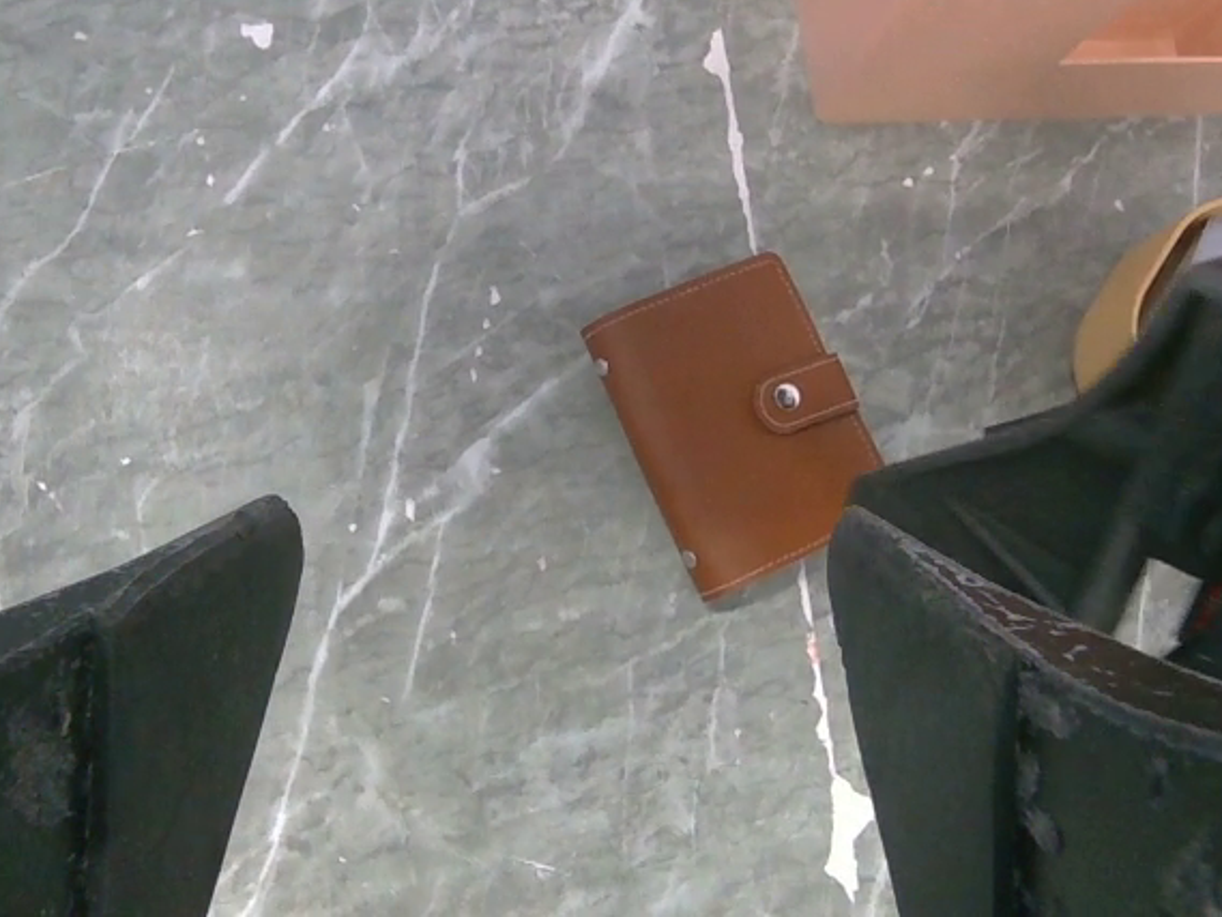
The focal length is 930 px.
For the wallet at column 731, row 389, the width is 8.0 centimetres.
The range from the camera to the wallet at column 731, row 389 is 32.5 centimetres.
